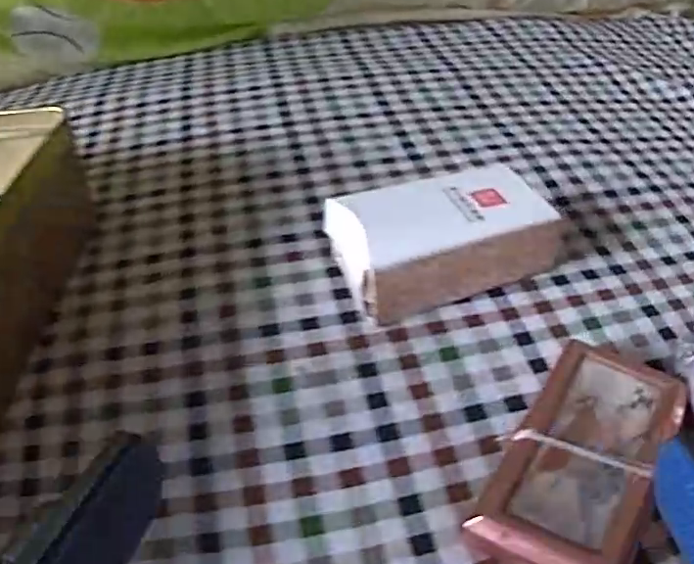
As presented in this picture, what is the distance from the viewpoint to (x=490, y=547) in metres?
0.135

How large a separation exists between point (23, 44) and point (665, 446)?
417 mm

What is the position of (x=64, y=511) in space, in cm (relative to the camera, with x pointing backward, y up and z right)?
(-8.0, -3.5, -4.4)

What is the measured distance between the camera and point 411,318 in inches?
8.08

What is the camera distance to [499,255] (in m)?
0.205

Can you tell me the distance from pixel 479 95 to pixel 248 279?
7.70 inches

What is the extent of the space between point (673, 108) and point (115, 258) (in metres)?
0.340

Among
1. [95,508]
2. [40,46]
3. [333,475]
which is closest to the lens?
[95,508]

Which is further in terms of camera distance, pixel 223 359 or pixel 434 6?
pixel 434 6

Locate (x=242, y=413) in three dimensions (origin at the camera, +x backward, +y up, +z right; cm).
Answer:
(-17.7, -4.0, -3.2)

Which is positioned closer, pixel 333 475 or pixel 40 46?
pixel 333 475

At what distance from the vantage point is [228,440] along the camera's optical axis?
0.556ft

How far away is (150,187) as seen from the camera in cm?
27.0

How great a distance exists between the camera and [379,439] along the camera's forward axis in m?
0.170

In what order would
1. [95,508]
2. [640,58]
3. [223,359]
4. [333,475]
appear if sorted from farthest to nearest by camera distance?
[640,58] > [223,359] > [333,475] > [95,508]

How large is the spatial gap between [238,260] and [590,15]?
0.395 m

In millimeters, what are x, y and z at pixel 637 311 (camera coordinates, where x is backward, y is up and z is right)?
(-204, -12, 108)

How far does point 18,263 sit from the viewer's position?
0.185 meters

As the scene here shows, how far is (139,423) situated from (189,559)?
4.9 cm

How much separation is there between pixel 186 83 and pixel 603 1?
0.349 metres

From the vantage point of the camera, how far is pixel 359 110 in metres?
0.322

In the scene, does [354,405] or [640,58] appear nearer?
[354,405]

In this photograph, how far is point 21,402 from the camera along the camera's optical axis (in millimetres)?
178
